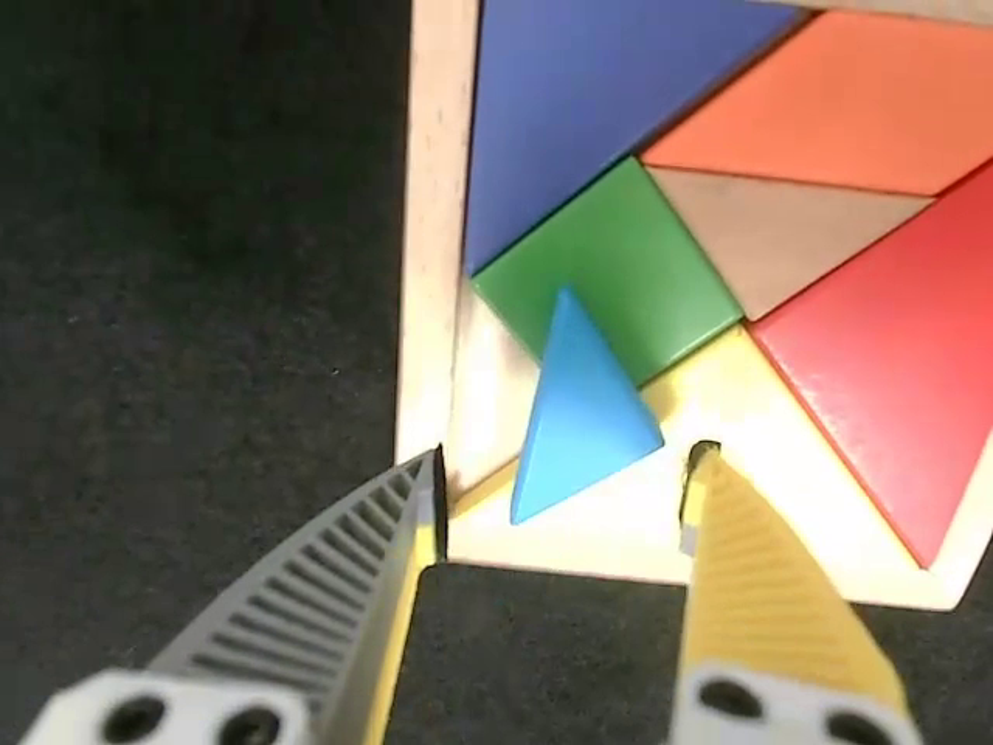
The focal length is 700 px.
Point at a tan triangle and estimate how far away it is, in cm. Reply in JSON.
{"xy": [792, 235], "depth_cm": 12.7}
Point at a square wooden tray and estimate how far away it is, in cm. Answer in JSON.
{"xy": [433, 235], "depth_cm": 12.9}
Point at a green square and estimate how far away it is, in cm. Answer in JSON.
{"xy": [621, 270], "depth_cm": 12.8}
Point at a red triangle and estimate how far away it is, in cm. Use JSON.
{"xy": [899, 359], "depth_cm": 13.1}
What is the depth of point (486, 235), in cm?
12.8
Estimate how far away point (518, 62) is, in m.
0.115
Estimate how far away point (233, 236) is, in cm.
13.5
